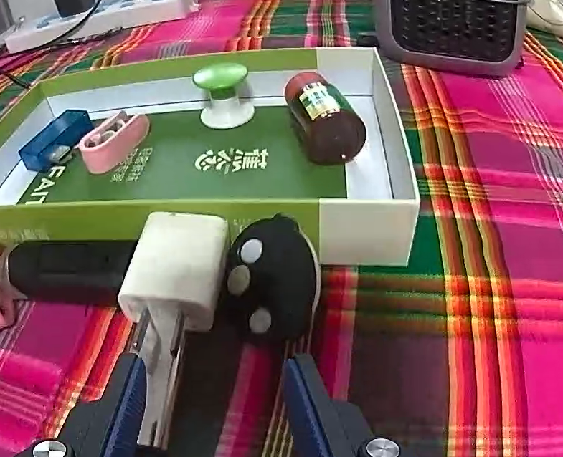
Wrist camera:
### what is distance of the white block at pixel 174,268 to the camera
Depth: 5.8 inches.

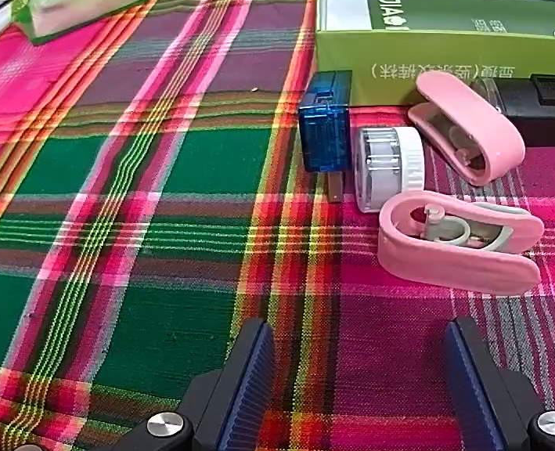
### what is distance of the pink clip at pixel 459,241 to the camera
Depth: 5.0 inches.

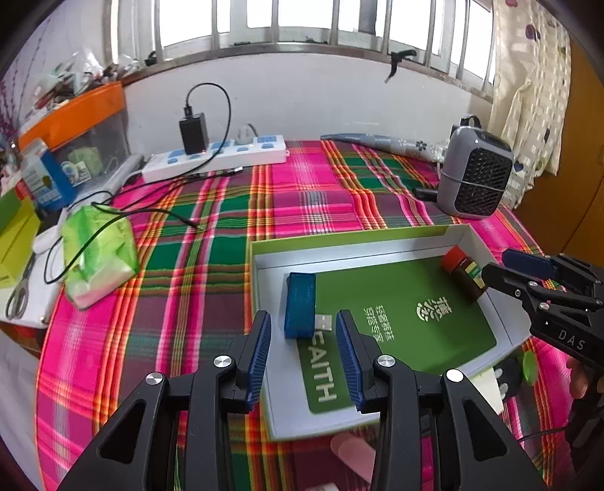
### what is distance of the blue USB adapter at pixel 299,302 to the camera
Depth: 6.7 inches.

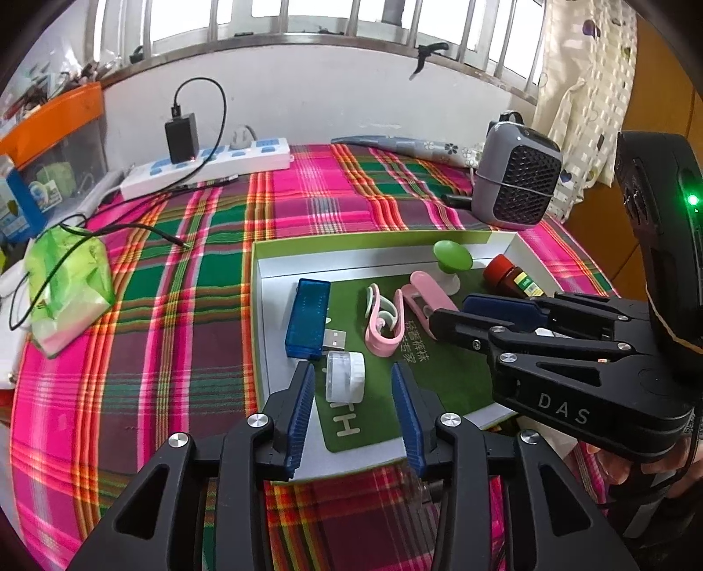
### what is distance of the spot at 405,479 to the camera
Depth: 4.7 inches.

